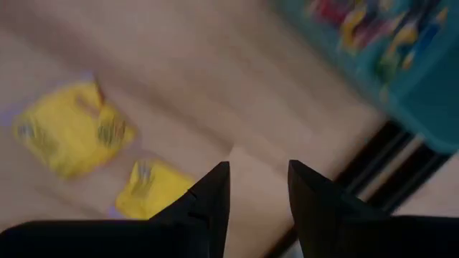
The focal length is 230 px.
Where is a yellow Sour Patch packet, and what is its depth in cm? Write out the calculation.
Position in the image: (74, 130)
Opposite edges: (39, 158), (106, 103)
Size in pixels = √((106 - 39)² + (158 - 103)²) = 87 px
Real size ≈ 7.3 cm
Distance = focal length × real size / size in pixels = 230 × 7.3 / 87 = 19.3 cm
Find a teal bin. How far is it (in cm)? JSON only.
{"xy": [418, 97], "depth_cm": 21.4}
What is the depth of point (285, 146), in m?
0.235
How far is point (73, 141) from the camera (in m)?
0.193
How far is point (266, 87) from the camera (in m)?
0.213
